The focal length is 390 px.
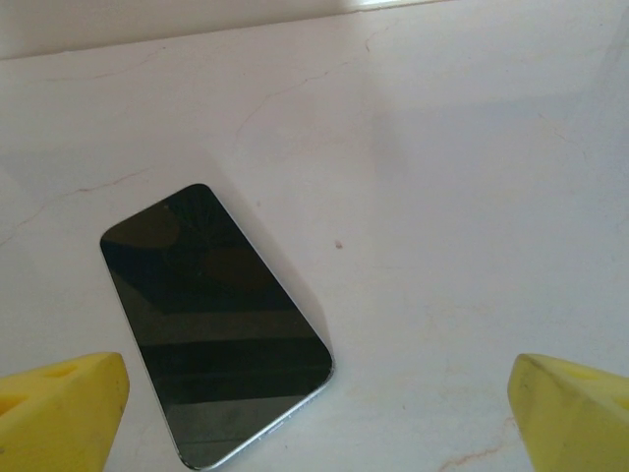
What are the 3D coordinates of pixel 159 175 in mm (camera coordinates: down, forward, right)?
(-41, 263, -105)

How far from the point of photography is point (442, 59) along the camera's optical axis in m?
0.307

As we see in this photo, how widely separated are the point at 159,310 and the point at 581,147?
25.1cm

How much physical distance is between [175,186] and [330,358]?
158 millimetres

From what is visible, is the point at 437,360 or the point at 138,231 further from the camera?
the point at 138,231

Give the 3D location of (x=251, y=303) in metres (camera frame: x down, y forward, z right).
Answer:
(0.032, 0.182, -0.029)

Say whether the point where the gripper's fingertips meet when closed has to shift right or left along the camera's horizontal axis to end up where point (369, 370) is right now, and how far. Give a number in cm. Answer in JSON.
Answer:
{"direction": "right", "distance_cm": 2.2}

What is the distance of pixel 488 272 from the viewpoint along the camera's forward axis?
0.182 meters

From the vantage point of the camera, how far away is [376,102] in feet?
0.925

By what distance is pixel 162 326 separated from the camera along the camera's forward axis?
18.1 cm

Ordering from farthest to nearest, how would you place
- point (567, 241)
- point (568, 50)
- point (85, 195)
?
point (568, 50) → point (85, 195) → point (567, 241)

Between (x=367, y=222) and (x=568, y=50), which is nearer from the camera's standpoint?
(x=367, y=222)

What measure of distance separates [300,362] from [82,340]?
4.43 inches

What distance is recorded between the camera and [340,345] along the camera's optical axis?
6.68 inches

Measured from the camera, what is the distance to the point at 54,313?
0.202m

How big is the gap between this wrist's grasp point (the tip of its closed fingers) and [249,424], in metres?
0.072

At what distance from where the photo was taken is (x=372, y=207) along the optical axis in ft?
0.715

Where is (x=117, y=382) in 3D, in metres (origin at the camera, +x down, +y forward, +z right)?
(0.035, 0.092, -0.047)

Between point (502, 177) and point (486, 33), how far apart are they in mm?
176

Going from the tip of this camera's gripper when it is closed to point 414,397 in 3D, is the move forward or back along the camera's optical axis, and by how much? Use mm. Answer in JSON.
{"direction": "forward", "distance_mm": 58}

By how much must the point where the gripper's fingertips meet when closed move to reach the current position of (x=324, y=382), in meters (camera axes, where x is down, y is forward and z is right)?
(0.025, 0.062, 0.004)

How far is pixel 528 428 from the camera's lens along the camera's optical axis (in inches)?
3.45

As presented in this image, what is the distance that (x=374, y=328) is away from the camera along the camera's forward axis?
0.566 ft

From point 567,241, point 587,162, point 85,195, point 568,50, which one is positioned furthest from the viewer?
point 568,50

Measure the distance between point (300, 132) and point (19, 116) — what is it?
0.876 ft

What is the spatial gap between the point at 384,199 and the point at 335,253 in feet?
0.151
